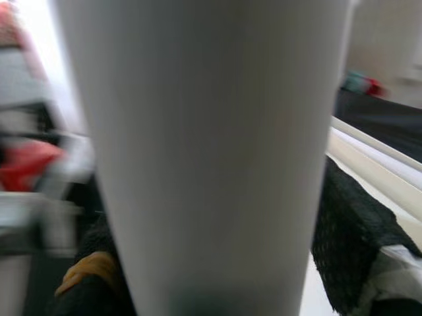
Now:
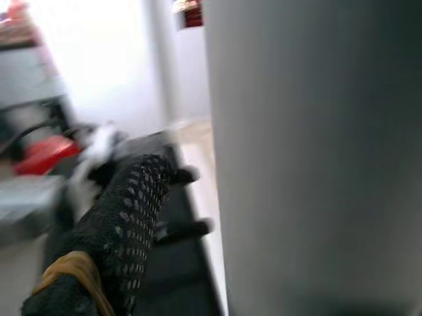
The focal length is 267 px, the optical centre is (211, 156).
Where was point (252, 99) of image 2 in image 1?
moved
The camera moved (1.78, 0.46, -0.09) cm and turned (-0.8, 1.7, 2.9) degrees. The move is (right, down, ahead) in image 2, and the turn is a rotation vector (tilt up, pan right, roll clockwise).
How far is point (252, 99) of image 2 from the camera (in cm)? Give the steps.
In image 1: it moved, so can't triangulate
Depth by eye ~ 5.9 cm
